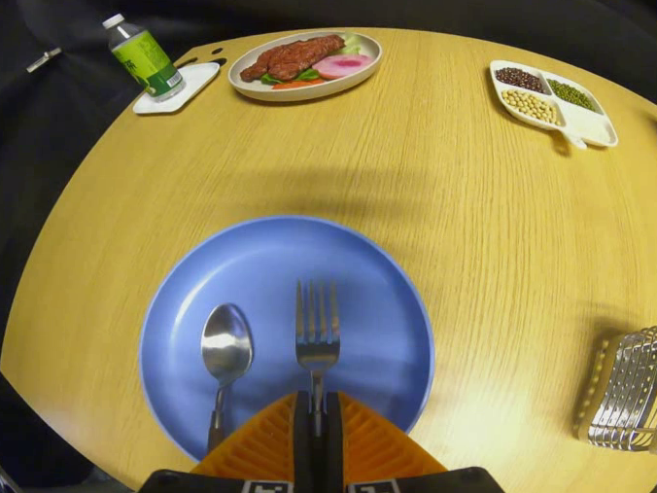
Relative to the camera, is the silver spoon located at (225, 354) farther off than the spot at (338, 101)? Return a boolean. False
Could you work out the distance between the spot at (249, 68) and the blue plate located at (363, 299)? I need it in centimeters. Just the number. 40.1
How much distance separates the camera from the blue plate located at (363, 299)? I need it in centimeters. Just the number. 21.0
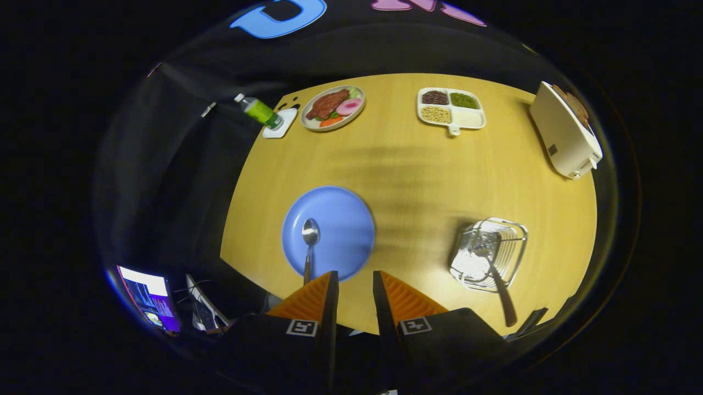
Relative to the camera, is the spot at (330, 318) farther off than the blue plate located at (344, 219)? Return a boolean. False
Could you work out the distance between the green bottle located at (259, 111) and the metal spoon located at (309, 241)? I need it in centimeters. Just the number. 49.0
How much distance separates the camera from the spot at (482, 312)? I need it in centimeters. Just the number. 20.0
